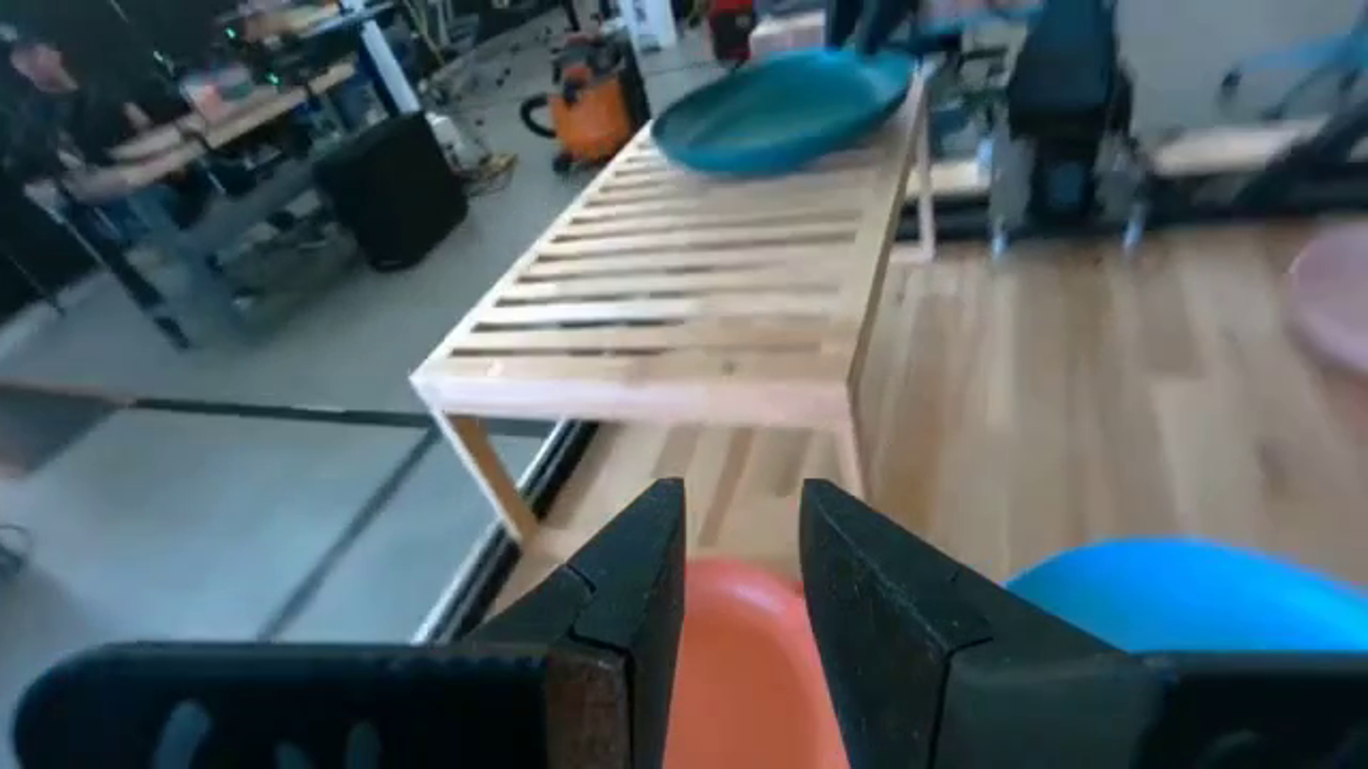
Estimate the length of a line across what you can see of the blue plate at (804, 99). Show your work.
Real size ≈ 19.4 cm
Edges: (670, 159), (910, 58)
Size in the image = √((910 - 670)² + (159 - 58)²) = 260 px
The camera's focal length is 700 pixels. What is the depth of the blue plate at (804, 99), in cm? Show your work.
Depth = focal length × real size / size in the image = 700 × 19.4 / 260 = 52.2 cm
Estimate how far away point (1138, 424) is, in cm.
44.7
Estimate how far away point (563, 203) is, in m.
3.580
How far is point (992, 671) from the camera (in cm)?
5.5
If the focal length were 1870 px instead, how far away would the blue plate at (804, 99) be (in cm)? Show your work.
Depth = focal length × real size / size in the image = 1870 × 19.4 / 260 = 139.5 cm
